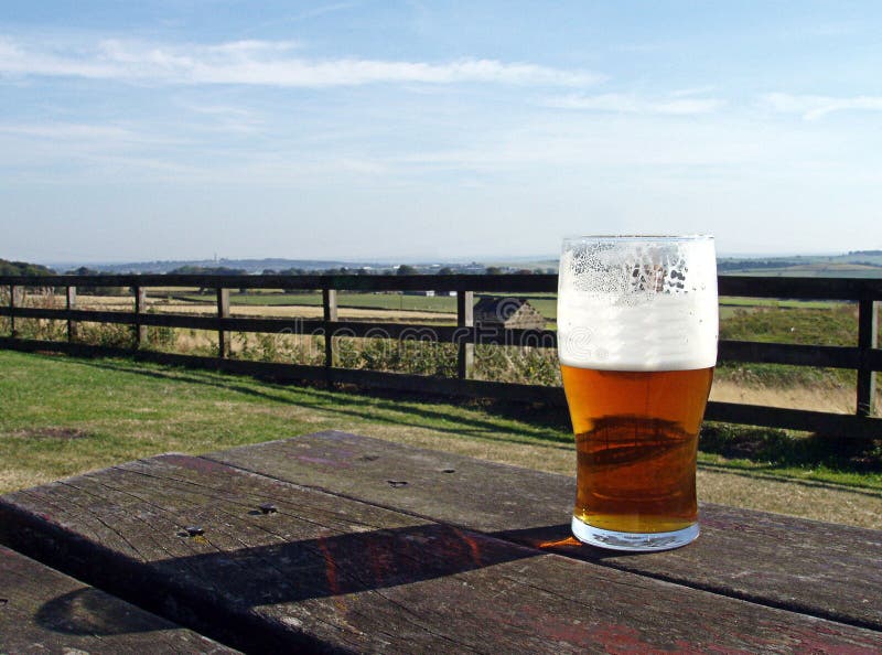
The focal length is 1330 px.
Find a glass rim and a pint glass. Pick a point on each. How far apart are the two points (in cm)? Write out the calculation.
Glass rim: at (640, 237), depth ~ 64.8 cm
Pint glass: at (637, 382), depth ~ 64.4 cm
Offset in the image plane ~ 7.0 cm
Depth offset = 64.8 - 64.4 = 0.4 cm
Straight-line distance = sqrt(offset in the image plane**2 + depth offset**2) = sqrt(7.0**2 + 0.4**2) = 7.0 cm
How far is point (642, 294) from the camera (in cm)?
64.8
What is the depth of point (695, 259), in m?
0.657
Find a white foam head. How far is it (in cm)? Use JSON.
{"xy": [637, 303], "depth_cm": 64.7}
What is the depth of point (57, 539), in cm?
68.8
